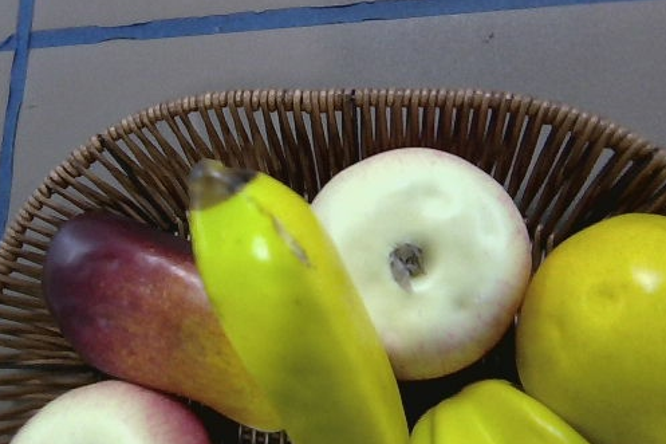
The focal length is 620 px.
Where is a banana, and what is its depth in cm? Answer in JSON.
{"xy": [284, 299], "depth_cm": 15.4}
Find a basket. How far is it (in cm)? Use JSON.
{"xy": [574, 169], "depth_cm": 22.8}
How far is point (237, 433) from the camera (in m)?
0.256
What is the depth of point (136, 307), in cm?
22.7
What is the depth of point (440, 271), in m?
0.188
